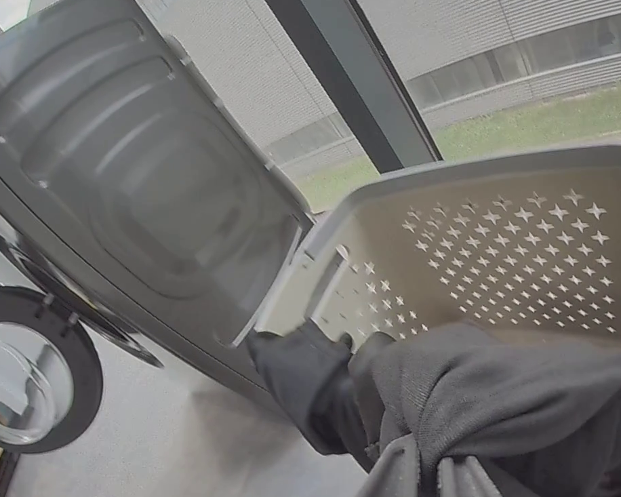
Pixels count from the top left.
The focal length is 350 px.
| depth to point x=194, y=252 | 58.5 centimeters |
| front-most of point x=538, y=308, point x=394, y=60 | point x=538, y=308 |
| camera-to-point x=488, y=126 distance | 69.9 centimeters |
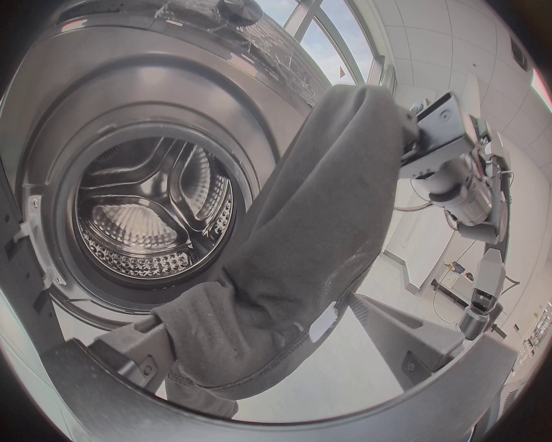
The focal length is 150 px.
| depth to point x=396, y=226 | 189.0 centimeters |
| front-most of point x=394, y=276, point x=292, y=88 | point x=292, y=88 |
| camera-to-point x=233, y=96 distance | 15.4 centimeters |
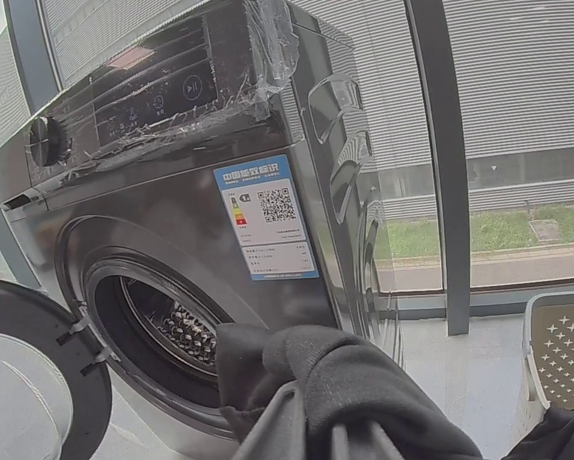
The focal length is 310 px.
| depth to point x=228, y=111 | 21.3 centimeters |
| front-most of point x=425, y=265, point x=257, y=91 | point x=257, y=91 |
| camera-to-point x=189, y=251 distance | 30.9 centimeters |
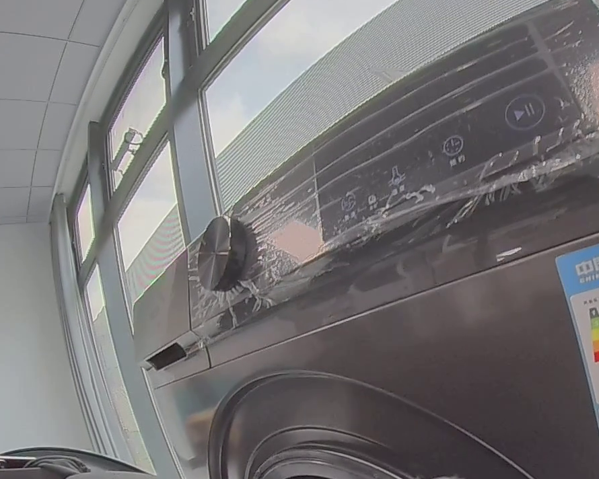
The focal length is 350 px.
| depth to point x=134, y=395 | 245.8 centimeters |
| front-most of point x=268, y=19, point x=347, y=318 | point x=347, y=318 |
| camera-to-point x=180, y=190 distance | 156.1 centimeters |
